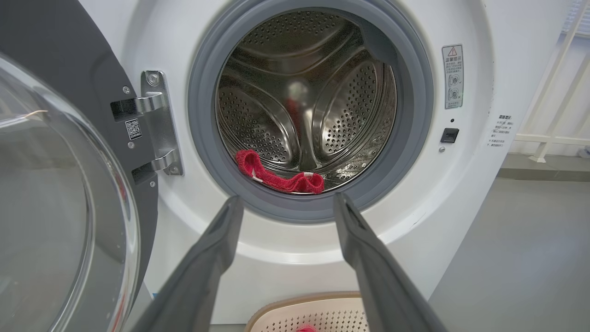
distance camera to the surface at 209,90 - 264 mm
the surface at 149,87 depth estimate - 254 mm
lens-to-surface at 293,305 distance - 404 mm
distance from camera to the surface at 228,282 - 395 mm
